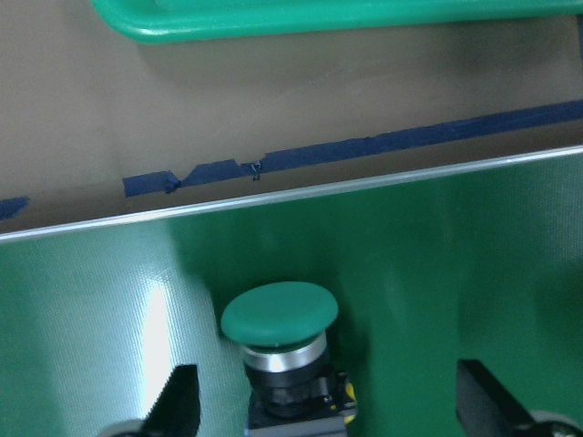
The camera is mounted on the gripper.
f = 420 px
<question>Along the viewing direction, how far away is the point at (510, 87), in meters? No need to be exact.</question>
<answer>Roughly 0.22m.</answer>
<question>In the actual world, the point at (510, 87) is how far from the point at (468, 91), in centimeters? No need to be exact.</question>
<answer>Close to 2cm.</answer>
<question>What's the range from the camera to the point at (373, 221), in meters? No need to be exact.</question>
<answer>It's roughly 0.16m from the lens.</answer>
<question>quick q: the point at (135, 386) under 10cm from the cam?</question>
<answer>No</answer>
